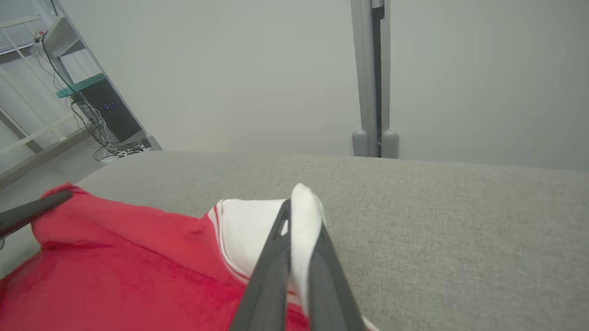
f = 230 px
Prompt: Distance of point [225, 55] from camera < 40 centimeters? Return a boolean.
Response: false

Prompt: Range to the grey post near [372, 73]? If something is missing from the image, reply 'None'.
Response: 49.4 centimeters

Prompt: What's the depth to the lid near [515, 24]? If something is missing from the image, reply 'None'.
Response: None

